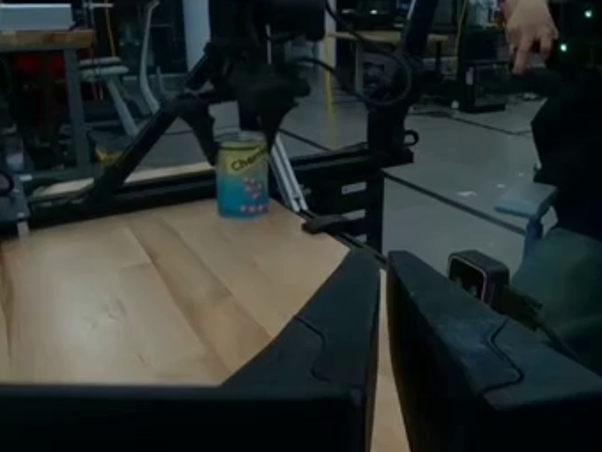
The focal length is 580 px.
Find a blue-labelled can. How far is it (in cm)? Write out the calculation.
Pixel: (241, 151)
Opposite edges: (242, 132), (242, 217)
Size in the image = 217 - 132 = 85 px
Real size ≈ 10.5 cm
Distance = focal length · real size / size in the image = 580 · 10.5 / 85 = 71.6 cm
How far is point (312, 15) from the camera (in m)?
0.647
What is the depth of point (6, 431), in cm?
3.4
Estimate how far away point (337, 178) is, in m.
0.870
